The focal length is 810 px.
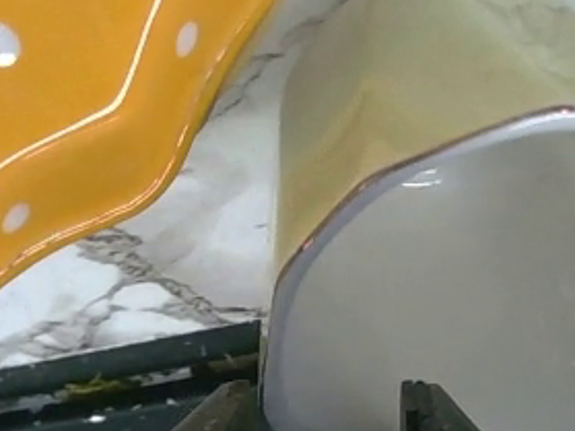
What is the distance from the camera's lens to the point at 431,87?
0.119 meters

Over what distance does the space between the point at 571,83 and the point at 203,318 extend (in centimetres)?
16.9

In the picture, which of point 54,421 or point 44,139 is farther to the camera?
point 54,421

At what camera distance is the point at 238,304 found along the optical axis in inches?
9.94

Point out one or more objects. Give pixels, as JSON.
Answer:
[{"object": "yellow-green mug", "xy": [522, 275]}]

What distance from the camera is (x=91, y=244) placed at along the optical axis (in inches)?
9.47

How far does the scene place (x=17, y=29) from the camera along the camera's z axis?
0.152m

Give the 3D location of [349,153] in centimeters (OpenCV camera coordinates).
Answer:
(0.9, -0.9, 11.7)

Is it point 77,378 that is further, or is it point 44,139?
point 77,378

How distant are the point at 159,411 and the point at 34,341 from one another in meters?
0.048

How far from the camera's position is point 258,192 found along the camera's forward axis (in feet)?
0.763

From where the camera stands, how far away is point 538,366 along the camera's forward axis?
0.165 m

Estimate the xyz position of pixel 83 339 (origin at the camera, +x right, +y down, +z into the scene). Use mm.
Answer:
(-64, 39, 258)

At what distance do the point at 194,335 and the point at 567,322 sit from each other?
0.431 feet

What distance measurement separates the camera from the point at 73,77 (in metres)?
0.155

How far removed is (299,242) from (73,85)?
6.7cm

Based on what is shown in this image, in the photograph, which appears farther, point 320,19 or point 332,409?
point 320,19

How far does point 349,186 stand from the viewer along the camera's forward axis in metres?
0.109
